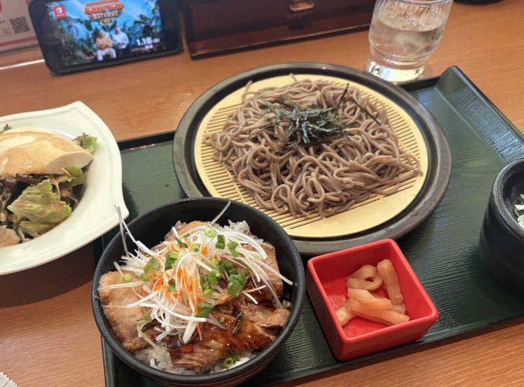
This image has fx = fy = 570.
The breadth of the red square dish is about 9.4 centimetres.
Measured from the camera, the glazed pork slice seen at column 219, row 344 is 36.0 centimetres away.
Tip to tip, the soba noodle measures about 19.0 centimetres.
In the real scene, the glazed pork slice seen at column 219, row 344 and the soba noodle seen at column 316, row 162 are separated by 20.3 centimetres, point to point.
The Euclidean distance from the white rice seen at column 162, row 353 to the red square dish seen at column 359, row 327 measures 14.5 centimetres.
